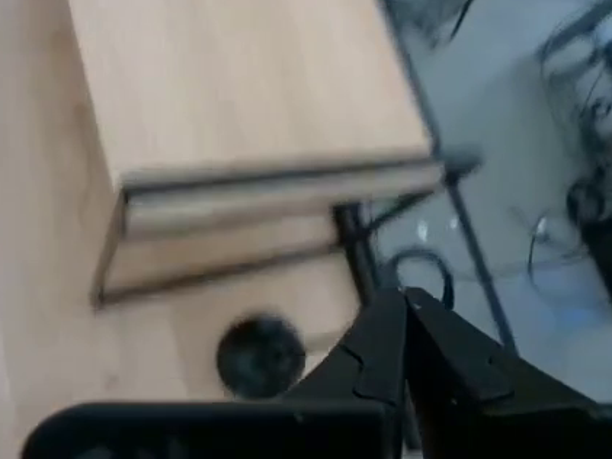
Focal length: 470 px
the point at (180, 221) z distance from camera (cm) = 21.2
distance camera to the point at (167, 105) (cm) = 22.8
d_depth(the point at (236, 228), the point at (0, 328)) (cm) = 8.9
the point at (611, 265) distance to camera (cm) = 203.5
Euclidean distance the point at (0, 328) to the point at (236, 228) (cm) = 16.4
